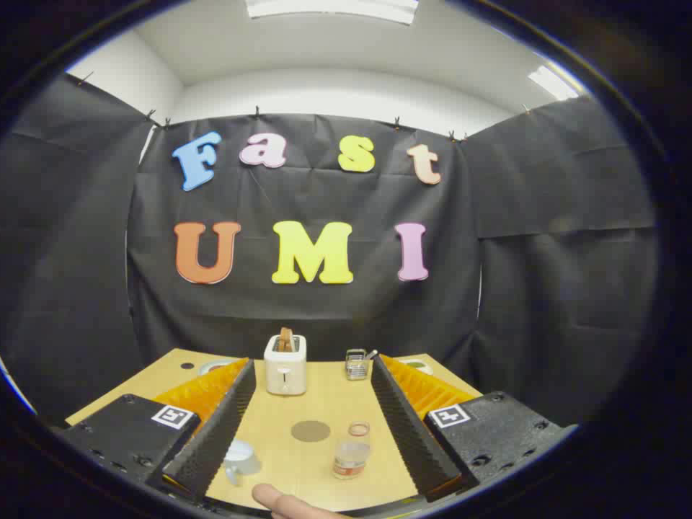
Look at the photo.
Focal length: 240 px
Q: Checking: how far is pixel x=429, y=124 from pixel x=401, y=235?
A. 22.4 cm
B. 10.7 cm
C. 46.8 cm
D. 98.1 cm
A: D. 98.1 cm
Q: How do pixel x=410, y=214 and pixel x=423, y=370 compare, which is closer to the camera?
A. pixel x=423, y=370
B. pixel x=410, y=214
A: A. pixel x=423, y=370
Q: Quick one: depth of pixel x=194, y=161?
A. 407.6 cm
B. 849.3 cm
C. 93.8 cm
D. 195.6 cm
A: C. 93.8 cm
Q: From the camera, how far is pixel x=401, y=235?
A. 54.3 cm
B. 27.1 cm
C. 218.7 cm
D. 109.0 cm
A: D. 109.0 cm
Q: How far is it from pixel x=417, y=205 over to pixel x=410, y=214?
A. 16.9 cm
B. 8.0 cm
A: B. 8.0 cm
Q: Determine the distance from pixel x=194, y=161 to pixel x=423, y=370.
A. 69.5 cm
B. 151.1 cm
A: B. 151.1 cm
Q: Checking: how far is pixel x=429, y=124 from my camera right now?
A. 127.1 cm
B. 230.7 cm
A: A. 127.1 cm
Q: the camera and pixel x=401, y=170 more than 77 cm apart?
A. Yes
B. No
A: A. Yes
